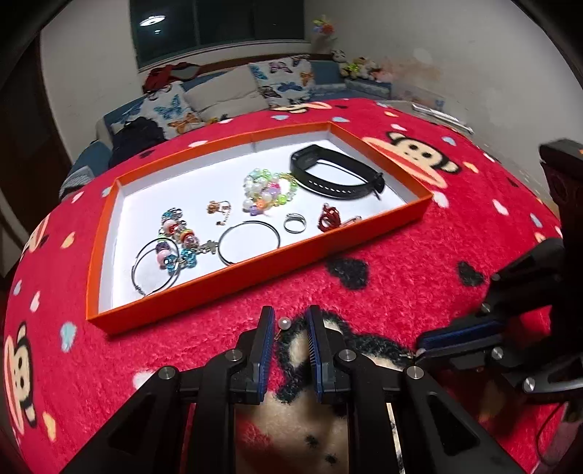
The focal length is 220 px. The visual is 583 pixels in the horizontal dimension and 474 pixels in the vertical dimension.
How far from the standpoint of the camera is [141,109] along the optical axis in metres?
1.041

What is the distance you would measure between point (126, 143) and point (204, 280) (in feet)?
4.728

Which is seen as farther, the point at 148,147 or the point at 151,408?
the point at 148,147

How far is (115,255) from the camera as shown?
0.542 feet

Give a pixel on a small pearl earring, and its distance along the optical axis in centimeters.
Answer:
(284, 323), 13.5 centimeters

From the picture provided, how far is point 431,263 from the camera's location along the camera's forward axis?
16.4 centimetres

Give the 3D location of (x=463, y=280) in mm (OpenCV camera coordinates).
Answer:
(146, 23, 150)

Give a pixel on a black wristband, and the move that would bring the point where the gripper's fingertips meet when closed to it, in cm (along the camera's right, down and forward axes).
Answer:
[335, 175], offset (4.8, -12.2, 10.7)

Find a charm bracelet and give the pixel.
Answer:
(179, 241)

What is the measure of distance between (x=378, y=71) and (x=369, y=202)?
2291 millimetres

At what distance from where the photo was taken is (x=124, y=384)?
0.333 ft

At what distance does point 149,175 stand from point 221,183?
100 mm

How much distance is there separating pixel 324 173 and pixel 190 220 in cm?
15.1

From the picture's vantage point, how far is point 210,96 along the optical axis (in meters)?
1.272

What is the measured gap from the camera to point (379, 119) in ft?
1.236

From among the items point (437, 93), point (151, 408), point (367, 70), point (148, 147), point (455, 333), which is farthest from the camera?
point (367, 70)

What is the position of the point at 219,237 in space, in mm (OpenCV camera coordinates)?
(-61, -14, 179)

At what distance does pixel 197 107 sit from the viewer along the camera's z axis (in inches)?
50.10

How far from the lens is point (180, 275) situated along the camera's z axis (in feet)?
0.512

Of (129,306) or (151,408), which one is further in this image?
(129,306)

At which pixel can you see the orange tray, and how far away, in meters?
(255, 270), 0.137 meters
